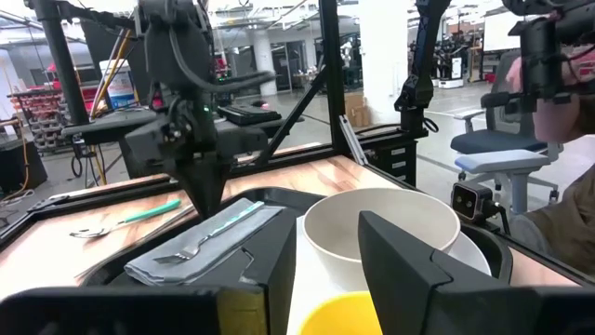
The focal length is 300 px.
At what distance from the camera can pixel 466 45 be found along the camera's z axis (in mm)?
4469

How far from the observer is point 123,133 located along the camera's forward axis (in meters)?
1.025

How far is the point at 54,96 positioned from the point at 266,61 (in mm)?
2985

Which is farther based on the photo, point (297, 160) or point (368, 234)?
point (297, 160)

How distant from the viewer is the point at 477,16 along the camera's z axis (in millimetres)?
4305

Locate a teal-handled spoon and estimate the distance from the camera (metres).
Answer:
(111, 224), 0.592 metres

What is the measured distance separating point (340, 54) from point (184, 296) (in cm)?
80.2

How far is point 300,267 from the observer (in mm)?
369

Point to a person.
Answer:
(557, 102)

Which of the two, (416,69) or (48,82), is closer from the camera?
(416,69)

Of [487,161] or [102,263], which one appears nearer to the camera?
[102,263]

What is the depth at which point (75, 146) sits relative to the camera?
3.416ft

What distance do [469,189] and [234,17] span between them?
466.5 cm

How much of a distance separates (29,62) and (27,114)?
684 mm

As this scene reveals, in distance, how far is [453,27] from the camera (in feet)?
14.793

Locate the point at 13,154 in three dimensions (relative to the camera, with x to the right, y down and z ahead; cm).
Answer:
(-332.9, -19.2, 345.9)

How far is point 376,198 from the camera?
0.411m

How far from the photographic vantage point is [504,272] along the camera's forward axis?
0.308 meters

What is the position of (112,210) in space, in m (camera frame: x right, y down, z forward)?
(-0.410, 0.088, 0.655)
